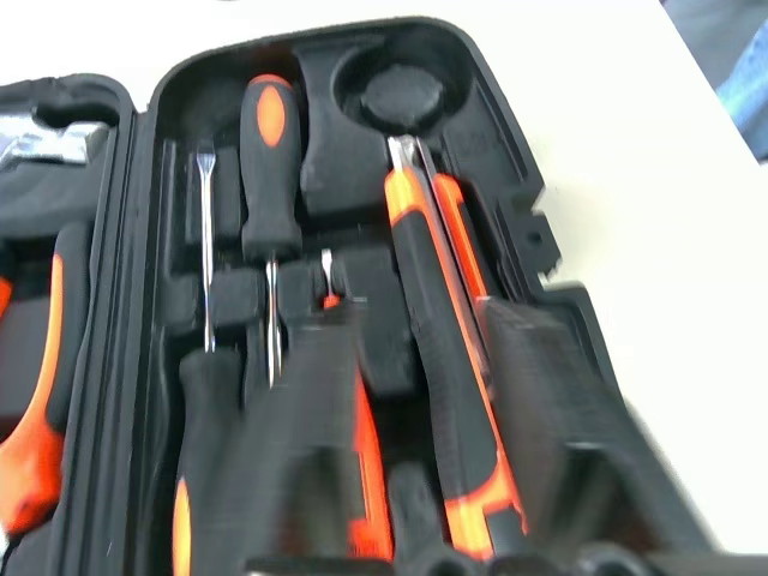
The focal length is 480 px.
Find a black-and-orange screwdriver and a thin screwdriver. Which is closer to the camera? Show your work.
Black-and-orange screwdriver: pixel (30, 453), depth ≈ 14.0 cm
Thin screwdriver: pixel (270, 135), depth ≈ 18.9 cm
Compare the depths: 14.0 < 18.9
Closer to the camera: black-and-orange screwdriver
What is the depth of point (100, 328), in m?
0.154
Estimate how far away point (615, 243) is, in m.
0.181
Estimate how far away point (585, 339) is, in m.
0.143
